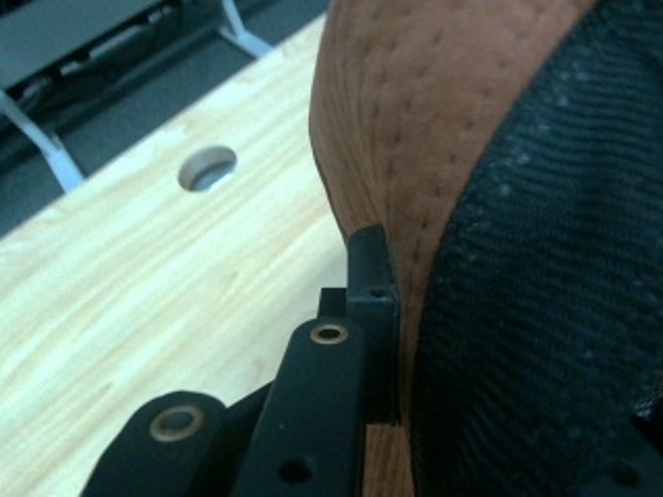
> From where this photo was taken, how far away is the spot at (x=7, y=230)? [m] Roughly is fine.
Maybe 1.35 metres.
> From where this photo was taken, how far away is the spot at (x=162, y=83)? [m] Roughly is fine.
Maybe 1.63 metres.
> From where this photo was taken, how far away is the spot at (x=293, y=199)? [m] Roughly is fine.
Maybe 0.33 metres.
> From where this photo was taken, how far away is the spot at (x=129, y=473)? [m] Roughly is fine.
Maybe 0.06 metres.
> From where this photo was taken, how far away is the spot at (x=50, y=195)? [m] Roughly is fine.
Maybe 1.40 metres.
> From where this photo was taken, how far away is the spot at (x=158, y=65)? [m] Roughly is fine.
Maybe 1.71 metres.
